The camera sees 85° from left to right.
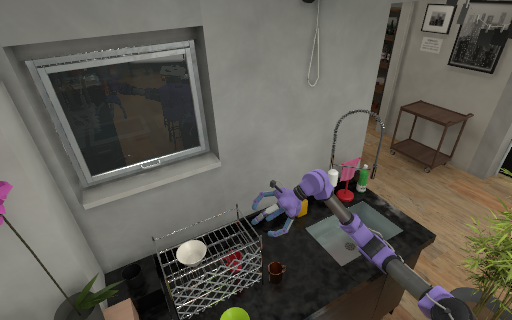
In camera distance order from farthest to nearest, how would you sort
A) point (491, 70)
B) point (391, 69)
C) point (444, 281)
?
point (391, 69), point (491, 70), point (444, 281)

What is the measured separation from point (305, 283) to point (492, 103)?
3.275 metres

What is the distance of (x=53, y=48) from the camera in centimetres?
96.0

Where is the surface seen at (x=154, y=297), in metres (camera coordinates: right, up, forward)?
(-0.469, -0.635, 1.297)

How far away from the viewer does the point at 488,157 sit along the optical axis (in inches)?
133.07

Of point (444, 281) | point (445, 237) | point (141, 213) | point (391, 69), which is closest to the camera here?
point (141, 213)

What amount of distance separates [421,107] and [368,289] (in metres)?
2.980

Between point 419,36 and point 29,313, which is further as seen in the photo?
point 419,36

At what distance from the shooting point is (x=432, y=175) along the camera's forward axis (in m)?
3.616

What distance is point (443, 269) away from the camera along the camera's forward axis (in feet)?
8.091

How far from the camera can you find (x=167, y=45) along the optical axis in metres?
1.120

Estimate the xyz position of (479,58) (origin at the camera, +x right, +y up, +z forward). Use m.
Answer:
(2.506, 1.138, 3.149)

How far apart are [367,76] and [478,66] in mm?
2495

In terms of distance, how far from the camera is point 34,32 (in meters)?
0.843

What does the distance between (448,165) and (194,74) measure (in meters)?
3.871

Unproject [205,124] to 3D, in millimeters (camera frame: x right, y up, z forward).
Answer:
(-245, 172, 1364)

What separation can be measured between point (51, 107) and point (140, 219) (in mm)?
595

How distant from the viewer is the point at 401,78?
4.071 metres

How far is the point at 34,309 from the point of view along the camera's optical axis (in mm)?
1023

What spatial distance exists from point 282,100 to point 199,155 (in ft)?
1.662

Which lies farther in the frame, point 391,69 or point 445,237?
point 391,69

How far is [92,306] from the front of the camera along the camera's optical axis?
0.976 m
